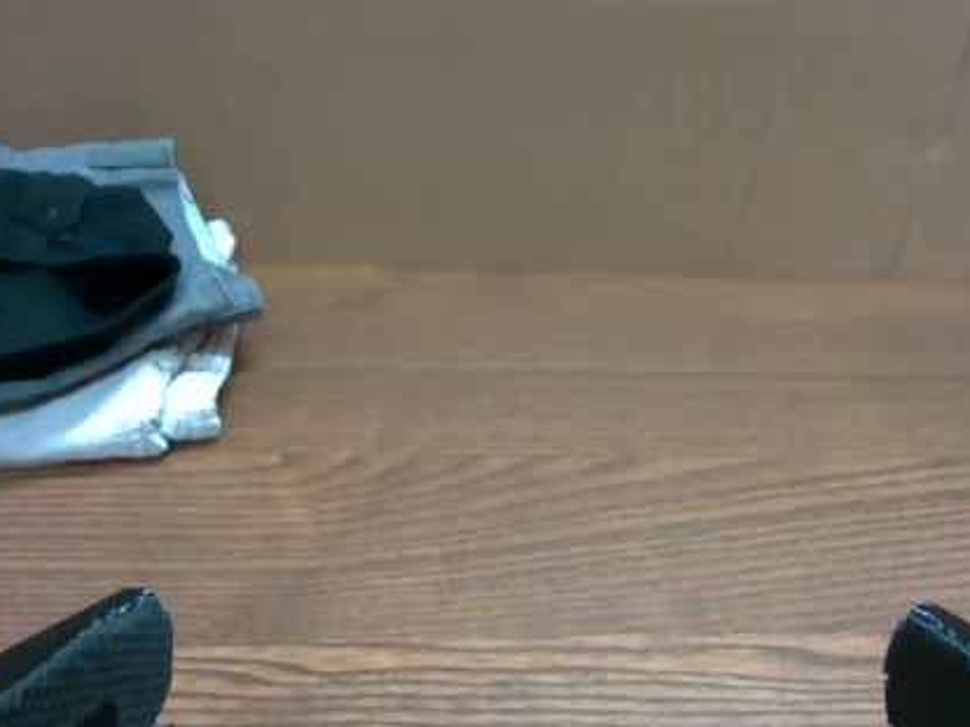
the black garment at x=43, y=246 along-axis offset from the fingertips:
289 millimetres
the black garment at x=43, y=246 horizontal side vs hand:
Left
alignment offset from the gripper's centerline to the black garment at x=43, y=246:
Left 244 millimetres; down 39 millimetres
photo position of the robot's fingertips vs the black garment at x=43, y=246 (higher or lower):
Lower
